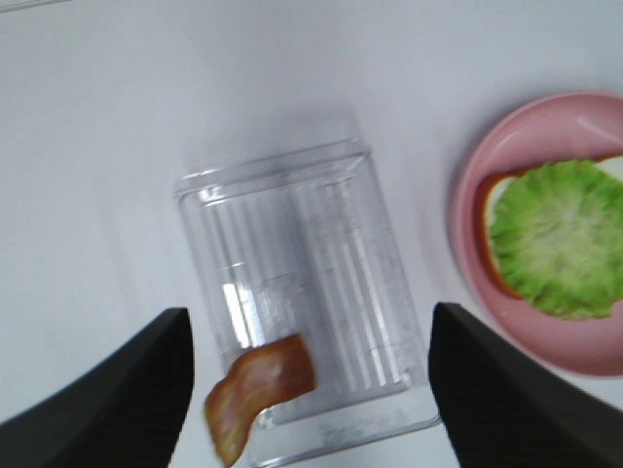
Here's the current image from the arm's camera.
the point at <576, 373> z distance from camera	344 mm
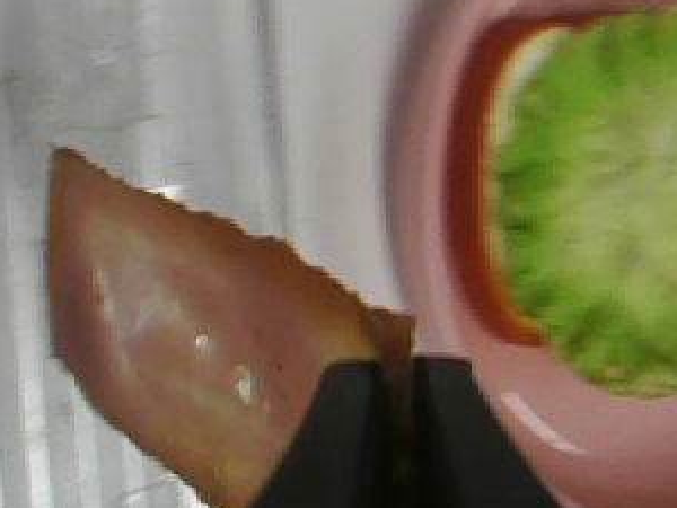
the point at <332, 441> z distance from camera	99 mm
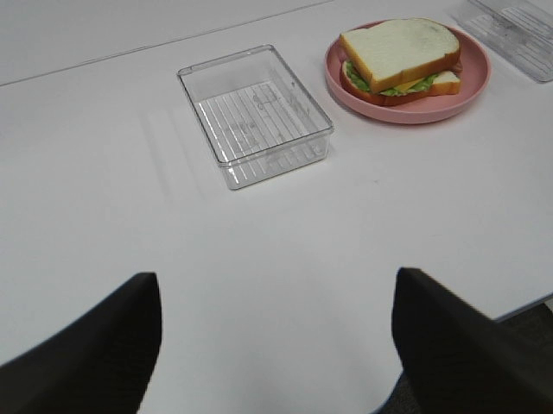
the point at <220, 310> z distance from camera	382 mm
